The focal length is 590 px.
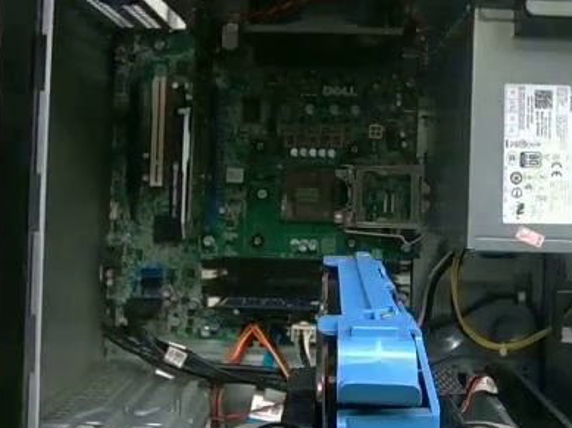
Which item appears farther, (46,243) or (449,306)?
(449,306)

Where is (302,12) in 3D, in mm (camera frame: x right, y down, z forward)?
(9, -111, 315)

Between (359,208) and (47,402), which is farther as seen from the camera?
(359,208)

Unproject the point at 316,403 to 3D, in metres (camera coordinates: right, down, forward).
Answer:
(0.007, 0.044, 0.138)

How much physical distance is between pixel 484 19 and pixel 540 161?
3.33 inches

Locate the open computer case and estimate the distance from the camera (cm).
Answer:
(11, 255), 32.1 cm

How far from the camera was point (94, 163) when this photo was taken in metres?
0.441

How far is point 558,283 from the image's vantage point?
43.9 centimetres

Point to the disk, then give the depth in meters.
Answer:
(377,402), 0.125 meters

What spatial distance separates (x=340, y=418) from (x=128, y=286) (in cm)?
37.6

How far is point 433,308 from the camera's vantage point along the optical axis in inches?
18.34

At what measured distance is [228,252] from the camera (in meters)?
0.469

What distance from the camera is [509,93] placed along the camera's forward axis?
312mm

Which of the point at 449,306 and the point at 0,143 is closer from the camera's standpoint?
the point at 0,143

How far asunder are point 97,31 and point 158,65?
5.4cm

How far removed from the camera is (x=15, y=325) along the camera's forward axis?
1.064ft

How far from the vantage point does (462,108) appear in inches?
13.19

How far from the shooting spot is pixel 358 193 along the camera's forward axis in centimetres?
45.2

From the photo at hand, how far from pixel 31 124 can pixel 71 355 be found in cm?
16.2
